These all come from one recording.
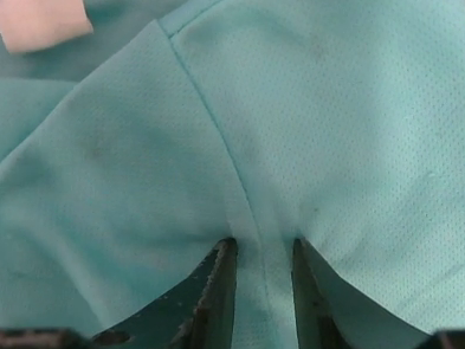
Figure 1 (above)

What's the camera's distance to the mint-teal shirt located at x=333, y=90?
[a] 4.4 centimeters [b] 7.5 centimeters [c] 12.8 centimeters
c
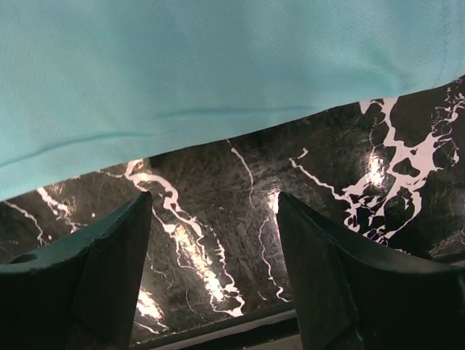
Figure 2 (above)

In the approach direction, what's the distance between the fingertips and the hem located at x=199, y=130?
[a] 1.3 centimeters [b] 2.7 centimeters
b
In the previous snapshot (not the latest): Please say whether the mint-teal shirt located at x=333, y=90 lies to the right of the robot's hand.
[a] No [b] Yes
b
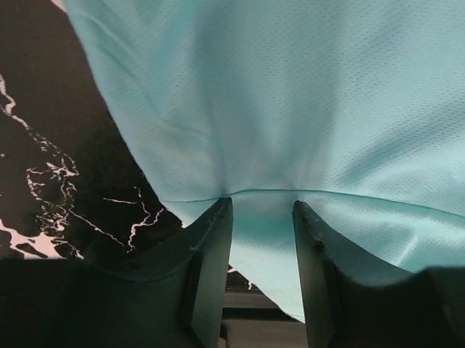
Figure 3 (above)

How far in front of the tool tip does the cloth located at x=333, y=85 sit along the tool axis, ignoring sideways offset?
1.5 centimeters
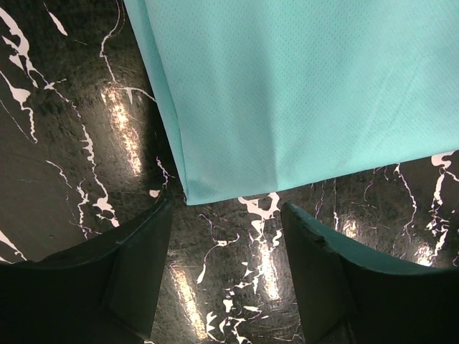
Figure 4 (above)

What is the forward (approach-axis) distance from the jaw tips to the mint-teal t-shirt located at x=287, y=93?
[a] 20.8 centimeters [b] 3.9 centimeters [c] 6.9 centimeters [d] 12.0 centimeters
b
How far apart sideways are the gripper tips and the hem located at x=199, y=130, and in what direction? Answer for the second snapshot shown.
0.6 centimeters left
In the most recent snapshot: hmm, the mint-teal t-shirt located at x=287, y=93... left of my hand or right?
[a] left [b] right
b
